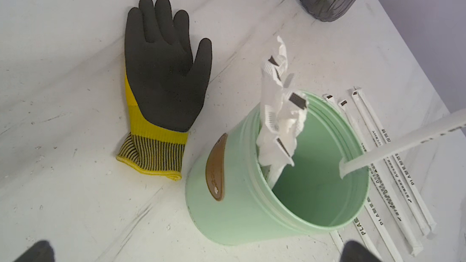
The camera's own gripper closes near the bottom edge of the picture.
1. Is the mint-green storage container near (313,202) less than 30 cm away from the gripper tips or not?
yes
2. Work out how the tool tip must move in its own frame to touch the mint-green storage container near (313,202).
right by 10.0 cm, down by 10.4 cm, forward by 12.2 cm
